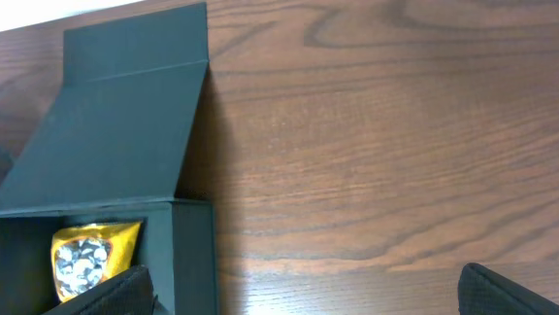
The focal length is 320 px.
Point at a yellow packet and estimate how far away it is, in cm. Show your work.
Pixel: (91, 247)
Endpoints: (52, 267), (132, 253)
Span in pixels = sqrt((132 - 52)^2 + (267 - 253)^2) = 81 px
Real span: about 8.7 cm
Distance = focal length * real span / span in pixels = 320 * 8.7 / 81 = 34.4 cm
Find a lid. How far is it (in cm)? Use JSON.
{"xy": [102, 158], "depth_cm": 31.4}
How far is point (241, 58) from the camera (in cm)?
36.7
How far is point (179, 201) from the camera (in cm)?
28.3
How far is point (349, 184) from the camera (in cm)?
32.9
